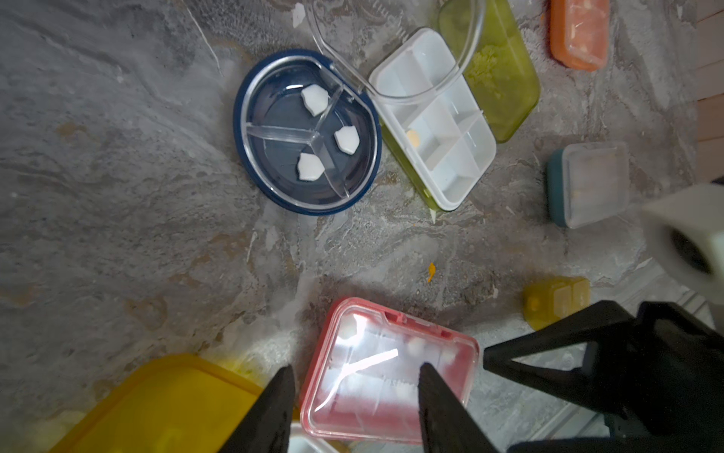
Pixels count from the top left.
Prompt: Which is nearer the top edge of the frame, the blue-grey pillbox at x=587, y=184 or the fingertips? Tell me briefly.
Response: The blue-grey pillbox at x=587, y=184 is nearer the top of the frame than the fingertips.

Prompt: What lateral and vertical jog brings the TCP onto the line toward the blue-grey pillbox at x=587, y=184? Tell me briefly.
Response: 202 mm to the right and 23 mm up.

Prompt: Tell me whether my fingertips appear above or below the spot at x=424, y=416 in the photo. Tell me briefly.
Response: In the photo, the fingertips are above the spot at x=424, y=416.

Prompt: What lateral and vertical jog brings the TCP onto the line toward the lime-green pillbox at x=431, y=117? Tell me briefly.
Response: 46 mm to the right and 76 mm up.

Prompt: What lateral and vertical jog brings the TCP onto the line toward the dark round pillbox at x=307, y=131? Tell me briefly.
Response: 25 mm to the left and 72 mm up.

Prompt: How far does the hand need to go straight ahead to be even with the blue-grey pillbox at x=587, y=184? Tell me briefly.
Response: Around 152 mm forward.

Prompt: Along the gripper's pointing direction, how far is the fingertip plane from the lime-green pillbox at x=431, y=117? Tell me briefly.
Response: Around 104 mm forward.

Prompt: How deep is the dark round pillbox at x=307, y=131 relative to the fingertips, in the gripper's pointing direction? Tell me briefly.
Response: Still 77 mm.

